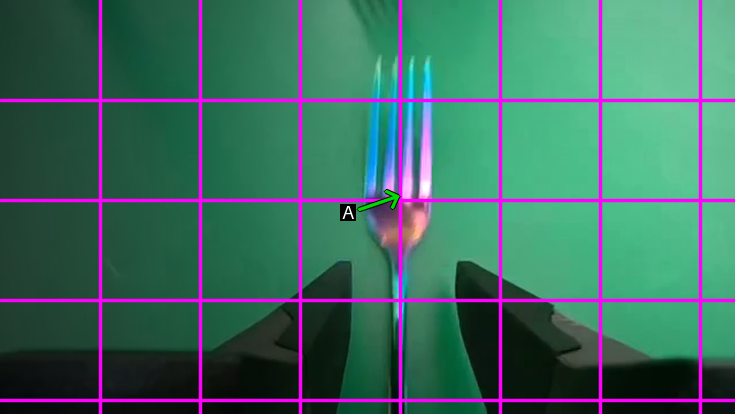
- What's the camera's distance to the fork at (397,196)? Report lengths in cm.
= 12
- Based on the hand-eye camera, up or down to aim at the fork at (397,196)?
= up
